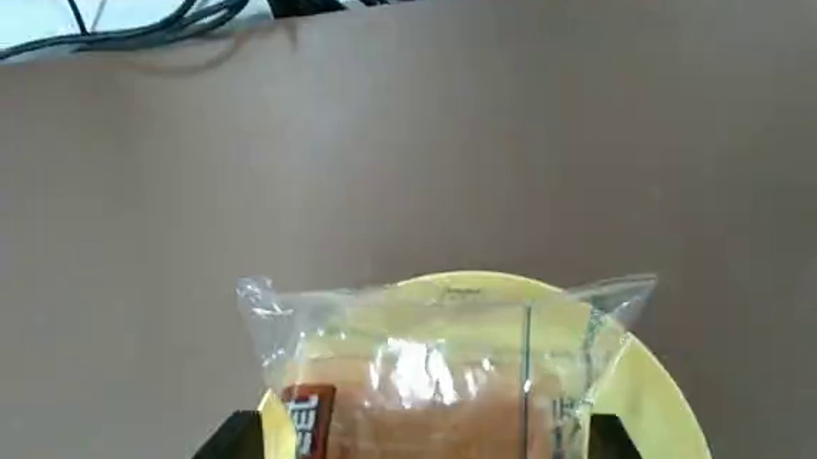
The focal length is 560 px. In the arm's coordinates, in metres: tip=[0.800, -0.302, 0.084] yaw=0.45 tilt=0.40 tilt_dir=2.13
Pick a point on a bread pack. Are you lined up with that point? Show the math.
Bread pack: pixel (427, 448)
Spot straight below the gripper: (429, 421)
Gap right in the picture ≈ 0.000 m
Gap up in the picture ≈ -0.007 m
Picture right, in the arm's axes = (cos(yaw), sin(yaw)) = (cos(0.45), sin(0.45)) = (0.900, 0.435)
Picture up, in the arm's axes = (-sin(yaw), cos(yaw)) = (-0.435, 0.900)
Move = gap right × picture right + gap up × picture up = 0.000 × (0.900, 0.435) + (-0.007) × (-0.435, 0.900) = (0.003, -0.006) m
Target = tip + move = (0.800, -0.302) + (0.003, -0.006) = (0.803, -0.308) m
Distance to move = √(0.003² + (-0.006)²) = 0.007 m
Lined up (within 0.02 m)? 0.007 < 0.02, so yes
